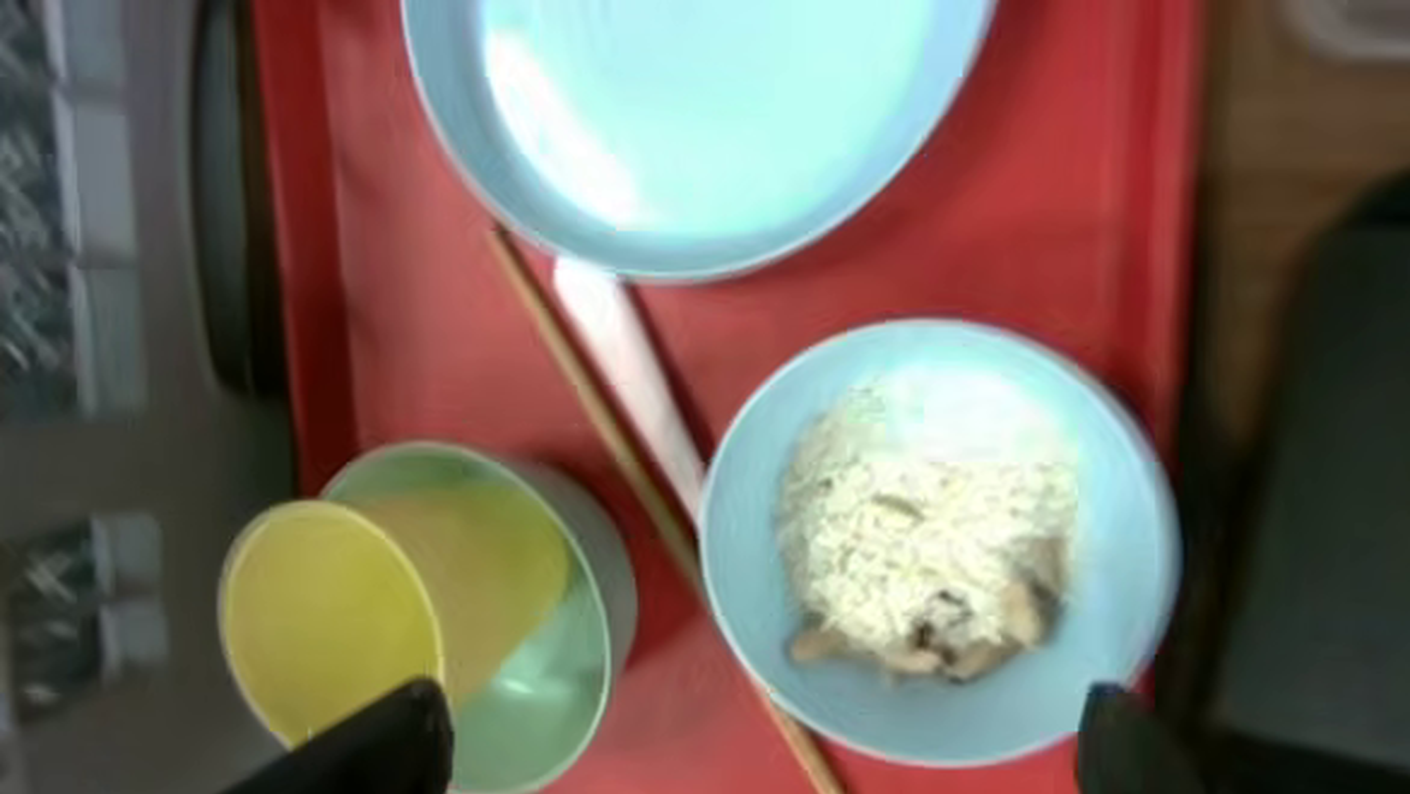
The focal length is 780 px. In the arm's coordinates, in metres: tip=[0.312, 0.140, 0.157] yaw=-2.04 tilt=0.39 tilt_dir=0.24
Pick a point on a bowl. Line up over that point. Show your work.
Bowl: at (937, 542)
Spot straight below the gripper: (892, 478)
Offset right in the image: about 0.015 m
Offset up in the image: about -0.018 m
Image right, in the arm's axes = (cos(yaw), sin(yaw)) = (cos(-2.04), sin(-2.04)) = (-0.452, -0.892)
Image up, in the arm's axes = (-sin(yaw), cos(yaw)) = (0.892, -0.452)
Move = offset right * image right + offset up * image up = 0.015 * (-0.452, -0.892) + (-0.018) * (0.892, -0.452) = (-0.023, -0.005) m
New position = tip + move = (0.312, 0.140) + (-0.023, -0.005) = (0.289, 0.135) m
Distance to move = sqrt((-0.023)^2 + (-0.005)^2) = 0.024 m
Lined up to begin with (within 0.02 m)? 0.024 >= 0.02, so no
